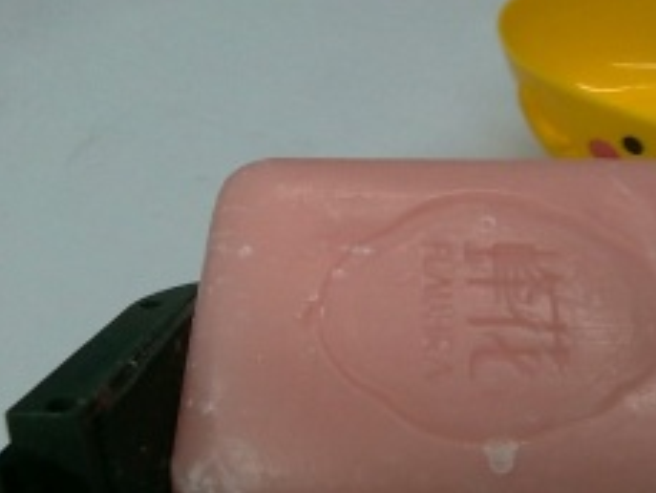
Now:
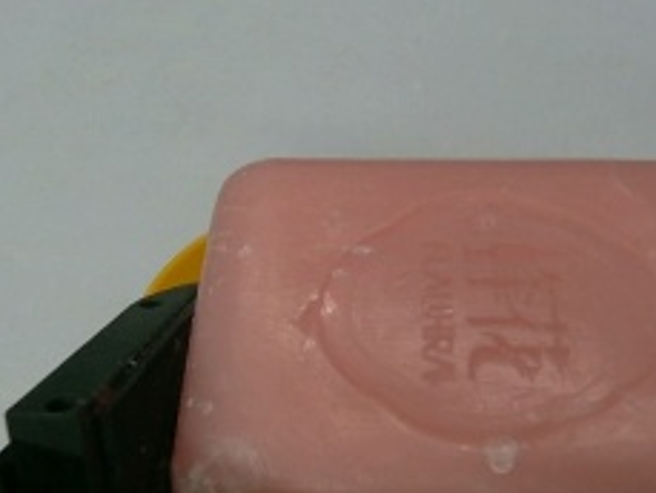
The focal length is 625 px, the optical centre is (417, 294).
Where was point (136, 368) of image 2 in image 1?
on the gripper
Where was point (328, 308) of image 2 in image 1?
moved
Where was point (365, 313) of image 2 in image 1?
moved
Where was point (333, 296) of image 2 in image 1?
moved
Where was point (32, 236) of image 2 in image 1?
[358, 55]
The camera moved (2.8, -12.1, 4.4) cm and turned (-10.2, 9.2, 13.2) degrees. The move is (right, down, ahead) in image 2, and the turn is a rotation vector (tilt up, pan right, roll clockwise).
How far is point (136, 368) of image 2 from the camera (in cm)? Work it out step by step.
In image 1: it moves with the camera, so can't triangulate
Depth by eye ≈ 7.3 cm
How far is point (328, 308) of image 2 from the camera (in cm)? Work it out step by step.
In image 1: it moved, so can't triangulate
Depth by eye ≈ 7.8 cm
